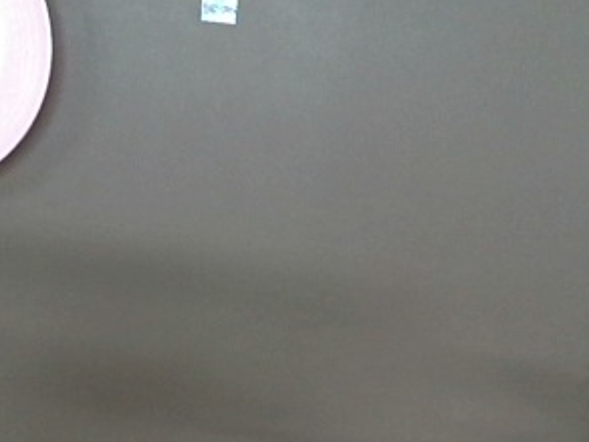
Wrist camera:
- pixel 335,17 → pixel 563,307 length (millimetres): 277
- pixel 184,188 range from camera (millimetres): 560
- pixel 386,79 depth (millimetres): 567
- dist pixel 37,140 to pixel 376,55 (millimetres): 244
